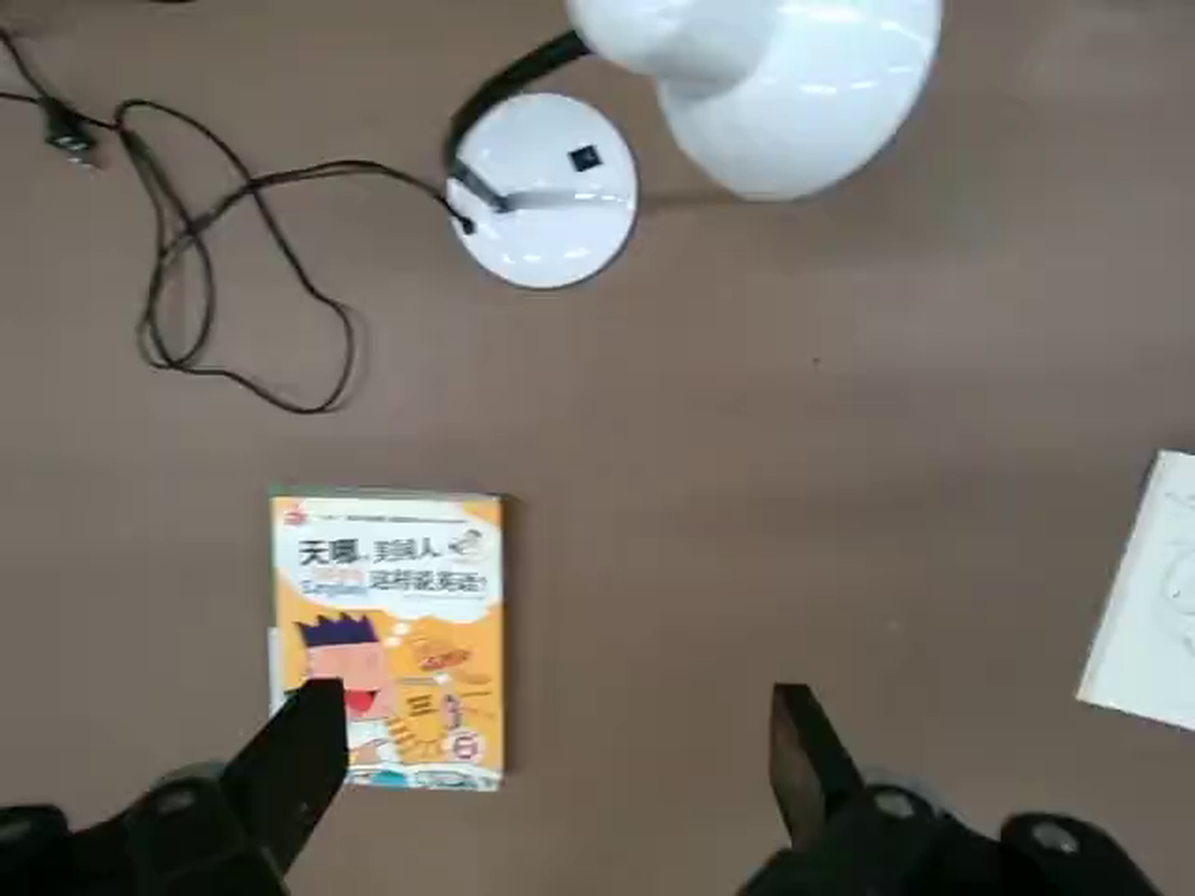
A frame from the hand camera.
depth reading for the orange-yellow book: 0.571m
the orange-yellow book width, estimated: 0.185m
